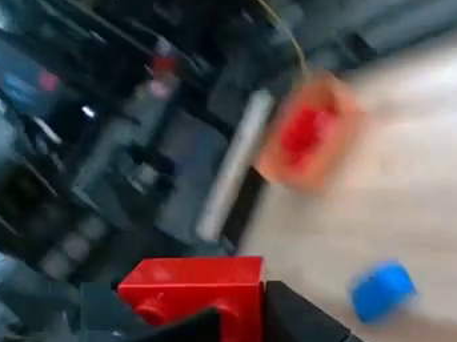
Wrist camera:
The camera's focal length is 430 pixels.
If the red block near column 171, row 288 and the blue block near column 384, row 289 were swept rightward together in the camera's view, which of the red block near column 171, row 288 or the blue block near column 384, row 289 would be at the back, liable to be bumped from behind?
the red block

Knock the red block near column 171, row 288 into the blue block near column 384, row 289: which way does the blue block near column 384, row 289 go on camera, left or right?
right

